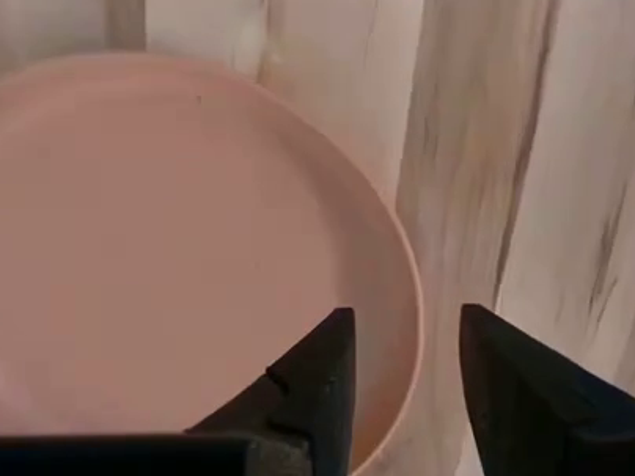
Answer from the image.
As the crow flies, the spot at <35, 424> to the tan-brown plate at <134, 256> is 3.5 in.
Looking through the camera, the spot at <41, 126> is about 7.3 in away.
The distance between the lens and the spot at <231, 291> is 8.0 in.
